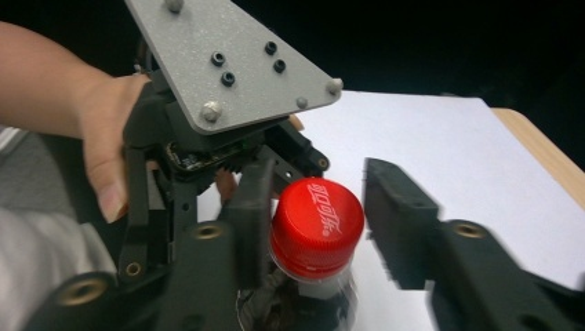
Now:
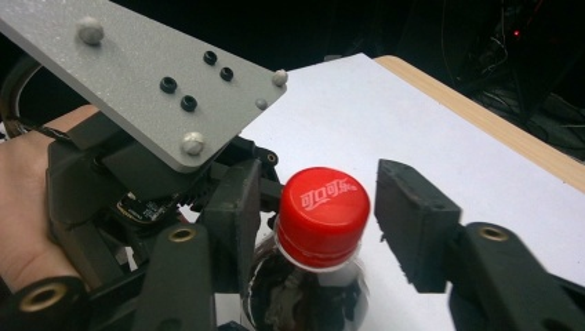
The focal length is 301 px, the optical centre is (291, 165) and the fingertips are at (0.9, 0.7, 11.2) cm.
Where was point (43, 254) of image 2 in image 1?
[111, 162]
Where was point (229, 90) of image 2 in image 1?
[275, 80]
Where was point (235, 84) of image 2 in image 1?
[284, 77]
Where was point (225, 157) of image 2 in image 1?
[281, 147]
